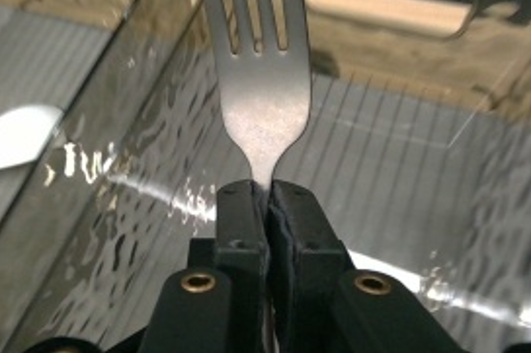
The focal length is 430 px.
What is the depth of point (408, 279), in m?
0.204
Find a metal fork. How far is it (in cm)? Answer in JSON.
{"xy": [262, 71], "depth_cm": 12.8}
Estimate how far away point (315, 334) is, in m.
0.078
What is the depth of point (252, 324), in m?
0.081
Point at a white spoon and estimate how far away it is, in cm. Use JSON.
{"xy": [6, 145], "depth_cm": 25.4}
